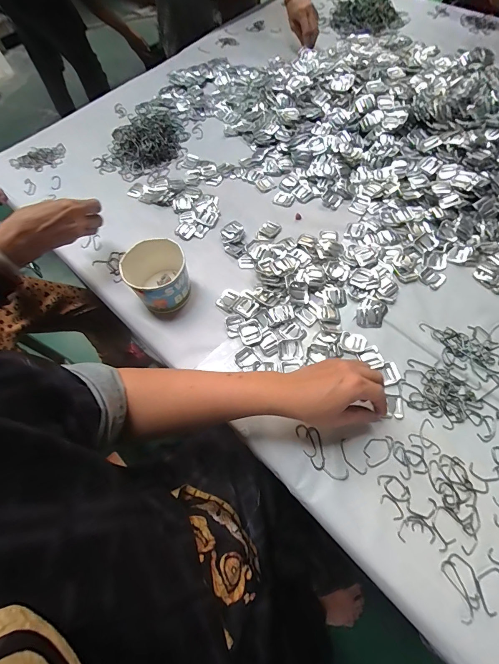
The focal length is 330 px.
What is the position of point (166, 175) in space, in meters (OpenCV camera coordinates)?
(-0.166, -0.313, 0.667)

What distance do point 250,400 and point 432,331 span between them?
29.3 cm

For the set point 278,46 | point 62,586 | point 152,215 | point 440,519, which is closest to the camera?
point 62,586

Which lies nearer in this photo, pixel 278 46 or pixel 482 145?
pixel 482 145

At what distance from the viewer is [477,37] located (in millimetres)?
820

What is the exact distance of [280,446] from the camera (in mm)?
415

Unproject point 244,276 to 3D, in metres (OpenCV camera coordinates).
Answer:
(-0.009, -0.091, 0.545)

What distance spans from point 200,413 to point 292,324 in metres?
0.202

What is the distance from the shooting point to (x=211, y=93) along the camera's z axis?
78.6 centimetres

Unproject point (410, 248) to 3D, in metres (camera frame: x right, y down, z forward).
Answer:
(0.261, -0.135, 0.540)

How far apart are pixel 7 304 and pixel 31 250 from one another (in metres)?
0.307

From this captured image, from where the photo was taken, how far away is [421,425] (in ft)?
1.363

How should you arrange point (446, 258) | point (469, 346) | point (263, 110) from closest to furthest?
point (469, 346)
point (446, 258)
point (263, 110)

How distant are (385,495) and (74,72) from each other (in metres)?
2.092

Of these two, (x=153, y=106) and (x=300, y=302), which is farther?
(x=153, y=106)

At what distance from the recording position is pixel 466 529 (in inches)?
14.23

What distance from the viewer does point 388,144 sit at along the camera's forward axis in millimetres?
623

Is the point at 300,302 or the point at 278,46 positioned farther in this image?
the point at 278,46

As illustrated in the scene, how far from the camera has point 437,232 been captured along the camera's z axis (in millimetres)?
540

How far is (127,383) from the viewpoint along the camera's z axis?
1.155ft

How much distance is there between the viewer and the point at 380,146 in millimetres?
624

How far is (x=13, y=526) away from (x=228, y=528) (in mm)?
272

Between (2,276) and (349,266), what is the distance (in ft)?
1.591
